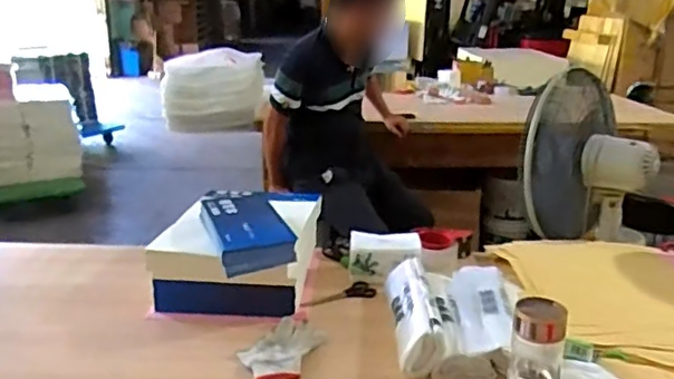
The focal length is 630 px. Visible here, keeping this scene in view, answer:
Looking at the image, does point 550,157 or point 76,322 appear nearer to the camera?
point 76,322

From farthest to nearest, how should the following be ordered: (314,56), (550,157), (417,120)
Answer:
(417,120), (314,56), (550,157)

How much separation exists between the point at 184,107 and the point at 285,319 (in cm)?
161.6

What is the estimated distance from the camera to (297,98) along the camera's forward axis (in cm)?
211.2

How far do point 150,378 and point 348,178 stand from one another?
136.2 cm

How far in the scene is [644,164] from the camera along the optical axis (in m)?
1.408

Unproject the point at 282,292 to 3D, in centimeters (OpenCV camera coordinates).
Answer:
(-9.3, 17.8, 108.2)

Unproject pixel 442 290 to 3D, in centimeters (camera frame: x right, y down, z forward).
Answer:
(19.0, 18.1, 112.9)

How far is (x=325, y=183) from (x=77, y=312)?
3.875 ft

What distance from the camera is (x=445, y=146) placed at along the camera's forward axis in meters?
2.704

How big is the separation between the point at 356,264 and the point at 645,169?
0.701 metres

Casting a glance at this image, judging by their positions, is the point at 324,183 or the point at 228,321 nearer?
the point at 228,321

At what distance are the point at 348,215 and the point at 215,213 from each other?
1124 mm

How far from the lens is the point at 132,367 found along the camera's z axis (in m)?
0.962

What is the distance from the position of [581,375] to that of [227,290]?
1.922ft

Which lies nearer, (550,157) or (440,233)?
(440,233)

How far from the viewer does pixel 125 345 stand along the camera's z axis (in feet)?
3.346

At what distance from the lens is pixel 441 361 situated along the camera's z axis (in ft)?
3.062

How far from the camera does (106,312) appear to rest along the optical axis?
1123 millimetres

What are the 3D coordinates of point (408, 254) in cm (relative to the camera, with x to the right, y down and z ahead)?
(14.1, 12.8, 122.9)

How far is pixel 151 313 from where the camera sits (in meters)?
1.118

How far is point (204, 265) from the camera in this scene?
1.096 meters

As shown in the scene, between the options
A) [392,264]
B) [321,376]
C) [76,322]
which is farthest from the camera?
[392,264]
